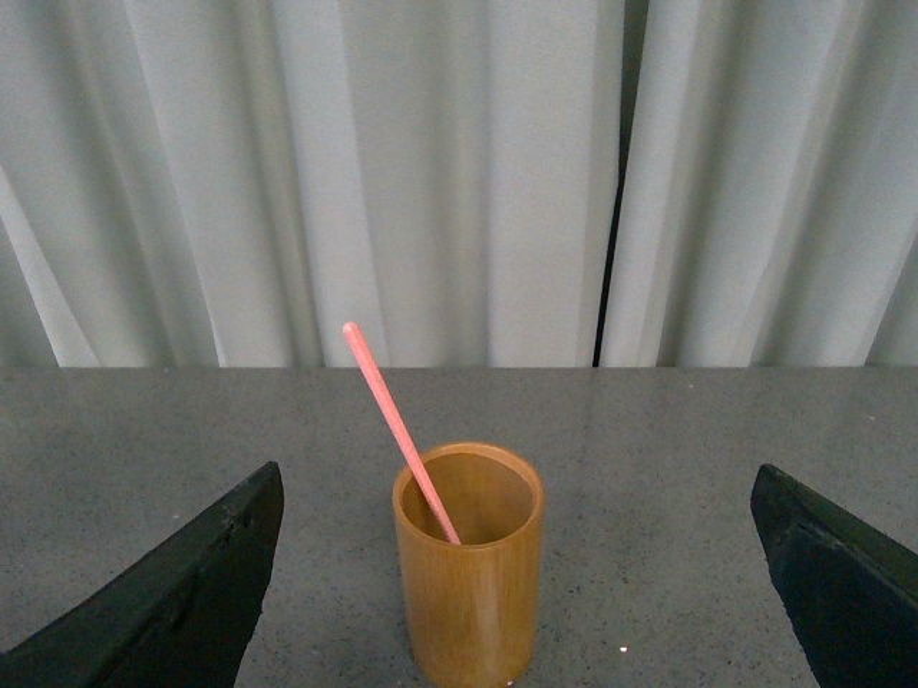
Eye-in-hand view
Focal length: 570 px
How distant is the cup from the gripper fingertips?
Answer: About 21.5cm.
